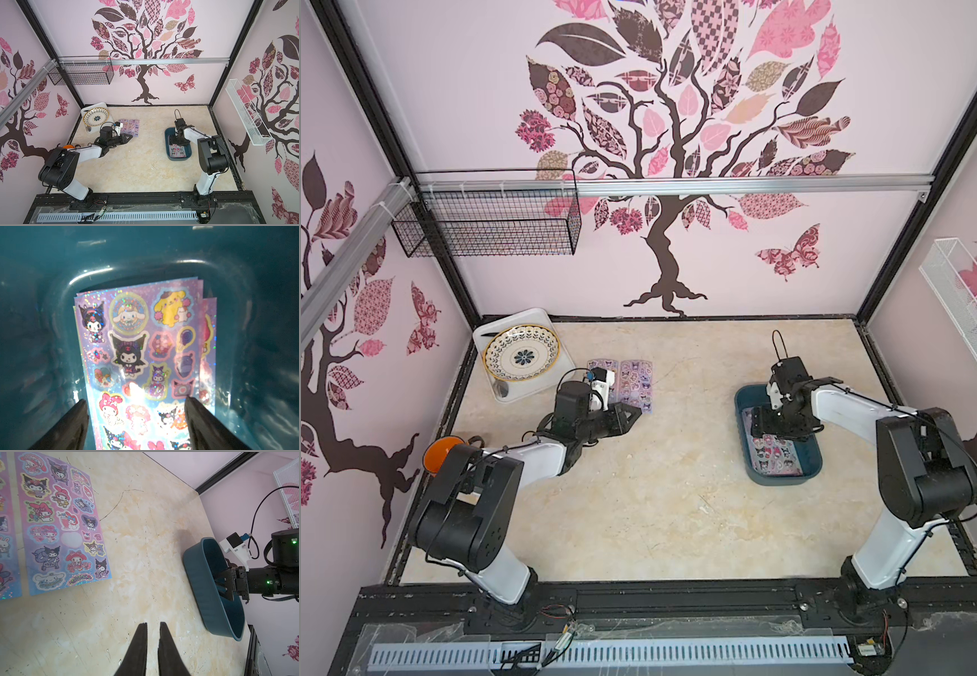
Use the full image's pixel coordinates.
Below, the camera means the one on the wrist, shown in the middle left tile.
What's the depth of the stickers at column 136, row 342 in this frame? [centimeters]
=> 8.7
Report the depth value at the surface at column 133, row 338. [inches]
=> 3.4
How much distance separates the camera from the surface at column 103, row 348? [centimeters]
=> 9.0
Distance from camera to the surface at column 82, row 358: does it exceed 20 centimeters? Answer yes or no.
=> no
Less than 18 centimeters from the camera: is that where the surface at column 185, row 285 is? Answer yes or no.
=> yes
